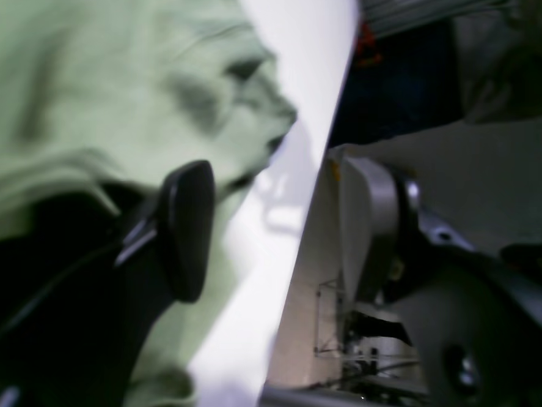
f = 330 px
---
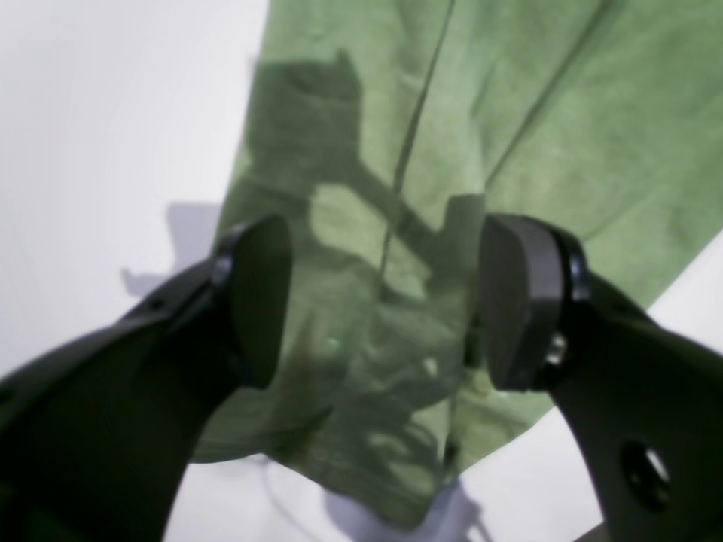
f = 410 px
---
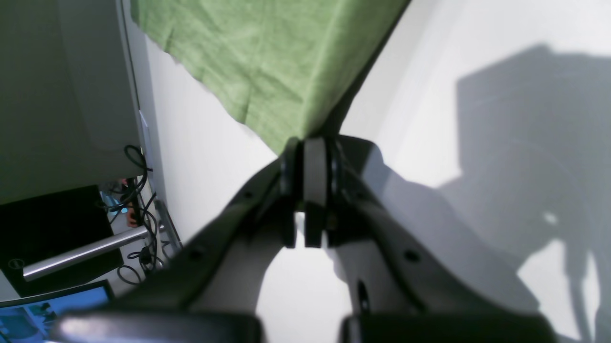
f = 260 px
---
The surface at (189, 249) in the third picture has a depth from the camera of 64 millimeters.
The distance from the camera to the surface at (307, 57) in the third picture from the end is 378 millimeters.
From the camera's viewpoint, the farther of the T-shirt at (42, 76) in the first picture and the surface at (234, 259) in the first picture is the surface at (234, 259) in the first picture.
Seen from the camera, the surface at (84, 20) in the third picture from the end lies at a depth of 133 millimeters.
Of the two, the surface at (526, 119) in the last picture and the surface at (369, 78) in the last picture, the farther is the surface at (369, 78) in the last picture.
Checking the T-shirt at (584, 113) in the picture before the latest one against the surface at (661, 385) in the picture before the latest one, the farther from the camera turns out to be the T-shirt at (584, 113) in the picture before the latest one.
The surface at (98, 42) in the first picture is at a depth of 138 millimeters.
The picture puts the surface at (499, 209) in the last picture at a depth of 83 millimeters.
